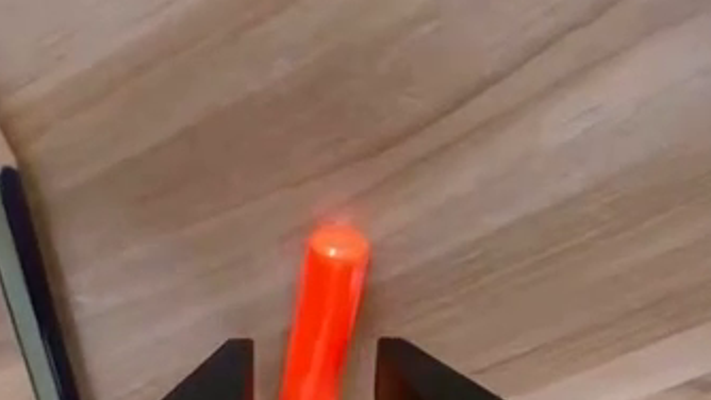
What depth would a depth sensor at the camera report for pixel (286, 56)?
roughly 98 mm
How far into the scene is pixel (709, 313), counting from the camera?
roughly 124 mm
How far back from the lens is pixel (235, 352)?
roughly 96 mm
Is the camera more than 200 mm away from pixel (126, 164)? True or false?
false
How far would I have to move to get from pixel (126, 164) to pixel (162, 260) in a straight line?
roughly 17 mm
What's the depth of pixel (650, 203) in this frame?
roughly 115 mm
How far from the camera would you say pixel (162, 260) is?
roughly 108 mm
